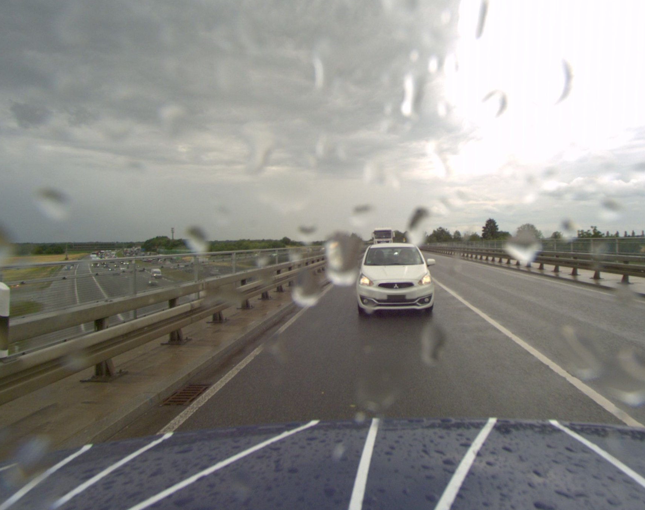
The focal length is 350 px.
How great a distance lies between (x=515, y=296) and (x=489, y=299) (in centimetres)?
98

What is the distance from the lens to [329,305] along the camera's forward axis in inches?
363

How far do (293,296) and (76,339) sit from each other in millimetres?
6903

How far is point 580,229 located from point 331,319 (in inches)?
2770

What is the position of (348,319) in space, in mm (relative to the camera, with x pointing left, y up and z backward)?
(-626, -1385, -7502)

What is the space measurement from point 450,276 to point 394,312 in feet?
25.3

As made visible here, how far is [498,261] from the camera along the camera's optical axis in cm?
2124

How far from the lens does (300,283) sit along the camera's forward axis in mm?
13343

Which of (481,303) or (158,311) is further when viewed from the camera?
(481,303)

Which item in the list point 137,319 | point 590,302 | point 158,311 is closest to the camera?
point 137,319

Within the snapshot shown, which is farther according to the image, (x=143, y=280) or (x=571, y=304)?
(x=571, y=304)

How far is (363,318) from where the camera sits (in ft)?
22.9

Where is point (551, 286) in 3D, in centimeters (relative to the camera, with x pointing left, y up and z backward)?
(-739, -104, -1008)

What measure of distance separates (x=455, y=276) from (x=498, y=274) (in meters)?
1.92

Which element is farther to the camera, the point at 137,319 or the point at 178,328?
the point at 178,328

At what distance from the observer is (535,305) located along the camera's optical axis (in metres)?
7.72

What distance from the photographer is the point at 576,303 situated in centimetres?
754

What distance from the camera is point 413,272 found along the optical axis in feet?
24.9

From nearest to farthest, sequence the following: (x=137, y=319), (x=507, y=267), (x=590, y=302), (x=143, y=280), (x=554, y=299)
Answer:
1. (x=137, y=319)
2. (x=143, y=280)
3. (x=590, y=302)
4. (x=554, y=299)
5. (x=507, y=267)

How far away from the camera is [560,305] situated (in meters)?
7.57

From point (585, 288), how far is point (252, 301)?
31.5ft

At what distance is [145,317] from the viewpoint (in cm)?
487

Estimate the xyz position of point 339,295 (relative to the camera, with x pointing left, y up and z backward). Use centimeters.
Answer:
(-62, -125, -1090)
